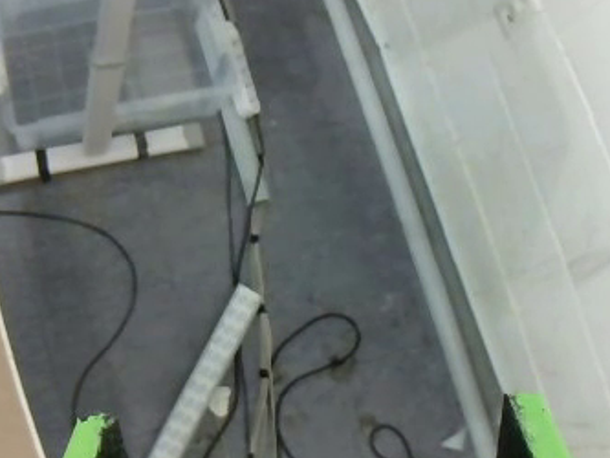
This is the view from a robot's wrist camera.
Prompt: What's nearer the camera in this picture, the spot at pixel 94,118 or the spot at pixel 207,147?
Response: The spot at pixel 94,118.

Prompt: How far is the spot at pixel 207,147 located from the spot at pixel 65,294?
Response: 1.5 ft.

Prompt: What's the distance between the spot at pixel 279,28 and the spot at pixel 196,26?
Response: 0.8 ft.

Prompt: Give me the depth of the spot at pixel 308,237.
Response: 5.1 ft.

Prompt: I want to know how far the spot at pixel 279,28 is from the camera.
Response: 5.6 ft.

Prompt: At what distance from the camera does the spot at pixel 196,26 appear?
Response: 5.2 ft.

Prompt: Estimate the distance that separates the spot at pixel 94,118 and the spot at pixel 471,147.
Response: 2.7 ft.

